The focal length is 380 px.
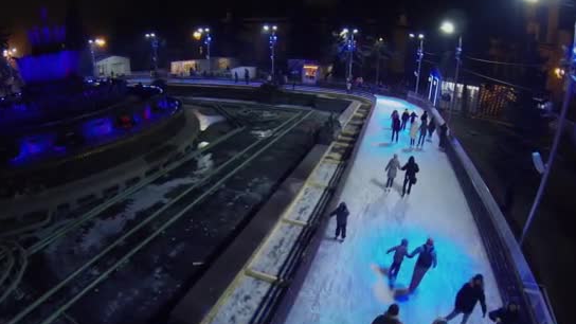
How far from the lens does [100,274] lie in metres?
11.2

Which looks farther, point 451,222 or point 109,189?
point 109,189

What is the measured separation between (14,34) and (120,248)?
48.0 metres

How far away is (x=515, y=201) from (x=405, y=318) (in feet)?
42.1

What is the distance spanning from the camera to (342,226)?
11413mm

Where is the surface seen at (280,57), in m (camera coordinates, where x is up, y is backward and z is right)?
(16.31, -59.31, -1.25)

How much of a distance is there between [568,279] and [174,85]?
39.7 metres

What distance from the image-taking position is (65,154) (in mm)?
15949

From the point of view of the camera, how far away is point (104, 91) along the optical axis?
72.7ft

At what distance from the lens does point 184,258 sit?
39.8 ft

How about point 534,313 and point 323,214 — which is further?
point 323,214

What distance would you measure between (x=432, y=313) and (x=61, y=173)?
1474cm

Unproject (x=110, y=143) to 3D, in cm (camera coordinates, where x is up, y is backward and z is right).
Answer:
(86, -1757, -825)

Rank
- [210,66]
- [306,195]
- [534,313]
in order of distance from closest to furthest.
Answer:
1. [534,313]
2. [306,195]
3. [210,66]

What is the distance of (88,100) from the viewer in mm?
20848

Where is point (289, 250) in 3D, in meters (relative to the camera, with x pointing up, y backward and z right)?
(-2.63, -11.23, 0.05)

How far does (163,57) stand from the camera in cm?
6442

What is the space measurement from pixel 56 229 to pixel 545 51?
4302 cm

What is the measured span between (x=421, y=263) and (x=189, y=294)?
18.1ft

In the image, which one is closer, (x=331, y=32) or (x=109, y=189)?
(x=109, y=189)

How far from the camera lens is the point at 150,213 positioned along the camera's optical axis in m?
15.0

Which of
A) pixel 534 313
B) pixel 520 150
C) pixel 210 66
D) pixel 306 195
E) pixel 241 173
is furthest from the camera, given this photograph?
pixel 210 66

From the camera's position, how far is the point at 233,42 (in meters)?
61.5
